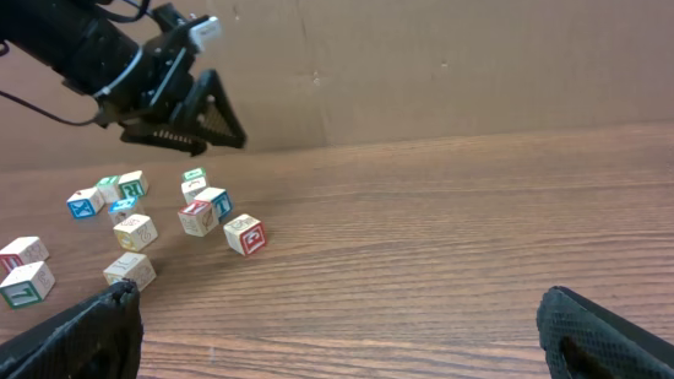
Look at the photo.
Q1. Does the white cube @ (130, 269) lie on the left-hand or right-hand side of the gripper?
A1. left

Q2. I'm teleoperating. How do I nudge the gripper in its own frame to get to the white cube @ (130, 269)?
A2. left by 21.4 cm, down by 18.5 cm and forward by 23.2 cm

